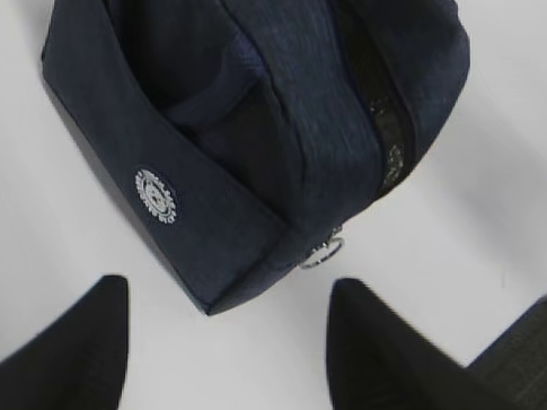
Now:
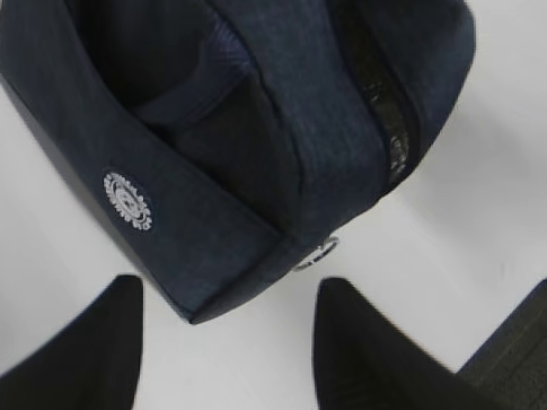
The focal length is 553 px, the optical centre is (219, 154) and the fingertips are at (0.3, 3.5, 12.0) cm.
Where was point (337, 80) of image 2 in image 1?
[339, 87]
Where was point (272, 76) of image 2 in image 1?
[281, 79]
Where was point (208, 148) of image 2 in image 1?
[227, 145]
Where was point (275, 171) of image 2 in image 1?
[282, 164]
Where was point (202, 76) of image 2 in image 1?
[223, 79]
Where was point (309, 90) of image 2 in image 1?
[314, 94]
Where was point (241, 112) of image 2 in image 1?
[255, 111]
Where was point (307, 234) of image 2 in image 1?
[309, 223]
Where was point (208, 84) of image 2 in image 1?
[227, 86]
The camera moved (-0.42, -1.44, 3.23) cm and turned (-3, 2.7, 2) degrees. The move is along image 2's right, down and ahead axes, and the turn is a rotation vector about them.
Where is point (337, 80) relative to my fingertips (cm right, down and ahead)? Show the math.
Match in image 1: (339, 87)
Lens distortion: small
Without the rotation = (339, 87) rotated by (3, -2.7, -2) degrees = (310, 54)
Shift in x = 310 − 337 = -27 px
Pixels from centre = 310 − 219 = 91 px
Depth = (focal length × move right − pixels from centre × move ahead) / shift = (553 × (-0.42) − 91 × 3.23) / (-27) = (-232.26 − 293.93) / (-27) = -526.19 / (-27) = 19.5 cm
Right of the camera = (x − centre x) × depth / focal length = (337 − 219) × 19.5 / 553 = 4.2 cm
Down from the camera = (y − centre y) × depth / focal length = (80 − 154) × 19.5 / 553 = -2.6 cm
From the fingertips = (right, down, depth) − fingertips = (4.2, -2.6, 19.5) − (0.3, 3.5, 12.0) = (3.9, -6.1, 7.5) cm
Would closing now pinch that exact spot? no
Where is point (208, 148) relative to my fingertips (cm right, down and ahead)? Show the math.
Match in image 1: (227, 145)
Lens distortion: small
Without the rotation = (227, 145) rotated by (3, -2.7, -2) degrees = (200, 116)
Shift in y = 116 − 148 = -32 px
Pixels from centre = 116 − 154 = -38 px
Depth = (focal length × move down − pixels from centre × move ahead) / shift = (553 × (-1.44) − (-38) × 3.23) / (-32) = (-796.32 − (-122.74)) / (-32) = -673.58 / (-32) = 21.0 cm
Right of the camera = (x − centre x) × depth / focal length = (208 − 219) × 21.0 / 553 = -0.4 cm
Down from the camera = (y − centre y) × depth / focal length = (148 − 154) × 21.0 / 553 = -0.2 cm
From the fingertips = (right, down, depth) − fingertips = (-0.4, -0.2, 21.0) − (0.3, 3.5, 12.0) = (-0.7, -3.7, 9.0) cm
Would closing now pinch that exact spot? no
